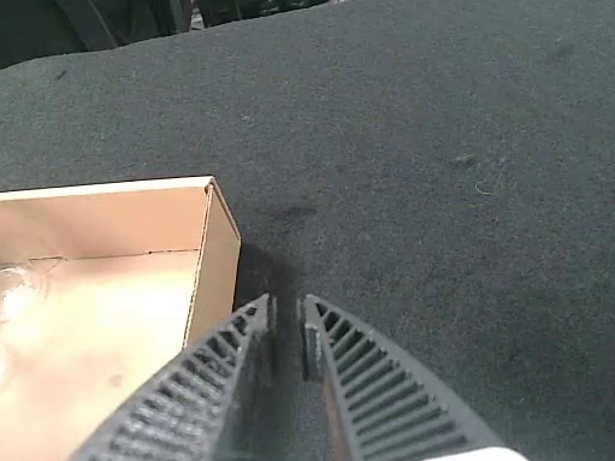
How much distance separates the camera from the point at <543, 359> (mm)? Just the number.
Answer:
222
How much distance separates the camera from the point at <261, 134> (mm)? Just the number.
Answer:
326
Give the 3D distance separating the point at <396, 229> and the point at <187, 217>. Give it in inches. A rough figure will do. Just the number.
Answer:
4
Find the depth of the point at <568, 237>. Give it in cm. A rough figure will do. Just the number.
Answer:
25
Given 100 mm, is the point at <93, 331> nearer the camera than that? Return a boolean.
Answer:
False
